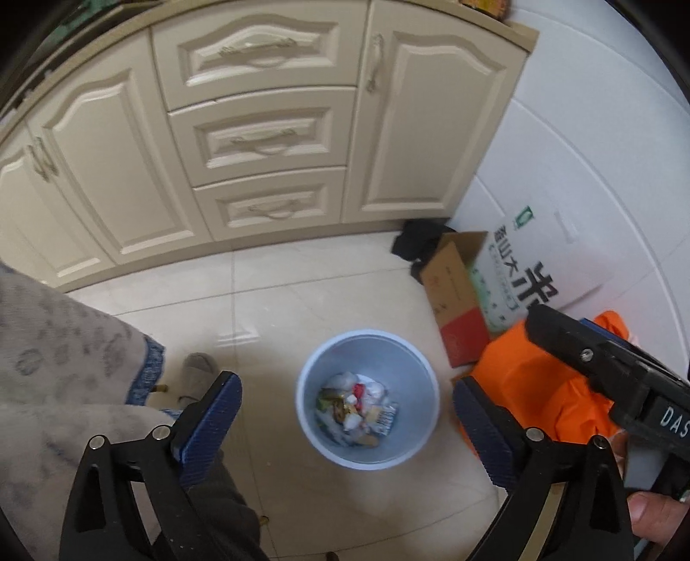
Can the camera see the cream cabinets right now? Yes.
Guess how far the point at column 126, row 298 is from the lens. The camera is 0.651 m from the point at column 126, row 298.
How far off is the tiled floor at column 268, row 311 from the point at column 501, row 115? Estimated: 0.765 m.
